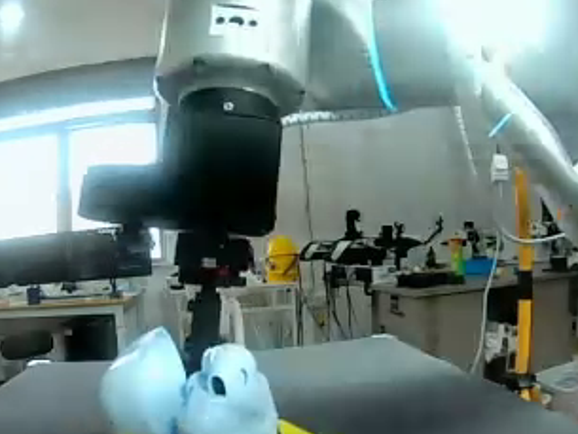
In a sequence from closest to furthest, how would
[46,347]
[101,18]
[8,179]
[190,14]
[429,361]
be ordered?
1. [190,14]
2. [429,361]
3. [46,347]
4. [101,18]
5. [8,179]

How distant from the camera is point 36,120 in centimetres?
259.5

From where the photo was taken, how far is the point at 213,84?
208mm

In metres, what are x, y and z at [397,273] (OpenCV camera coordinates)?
(0.529, 0.262, 1.880)

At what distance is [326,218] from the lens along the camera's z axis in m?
2.83

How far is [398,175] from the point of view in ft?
9.61

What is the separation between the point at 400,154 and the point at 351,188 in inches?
19.55

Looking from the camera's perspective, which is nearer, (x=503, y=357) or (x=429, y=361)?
(x=429, y=361)

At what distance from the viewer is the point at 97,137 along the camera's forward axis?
273.1 centimetres

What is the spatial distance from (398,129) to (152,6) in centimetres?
197.3

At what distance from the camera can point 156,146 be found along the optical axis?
2803mm

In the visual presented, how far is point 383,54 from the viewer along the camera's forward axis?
11.63 inches

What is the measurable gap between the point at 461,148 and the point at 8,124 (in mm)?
3628

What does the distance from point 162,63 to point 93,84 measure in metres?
2.96

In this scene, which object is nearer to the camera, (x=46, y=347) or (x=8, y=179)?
(x=46, y=347)

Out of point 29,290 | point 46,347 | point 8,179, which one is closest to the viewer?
point 46,347

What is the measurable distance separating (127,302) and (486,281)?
5.881 feet

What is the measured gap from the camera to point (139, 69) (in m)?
2.73

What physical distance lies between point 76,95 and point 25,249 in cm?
125.5

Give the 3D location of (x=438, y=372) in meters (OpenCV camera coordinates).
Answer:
(0.213, 0.203, 0.492)

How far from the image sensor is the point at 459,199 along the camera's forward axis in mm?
2974

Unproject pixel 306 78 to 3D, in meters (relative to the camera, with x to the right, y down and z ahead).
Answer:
(0.012, -0.085, 0.234)

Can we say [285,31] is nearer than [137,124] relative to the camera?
Yes
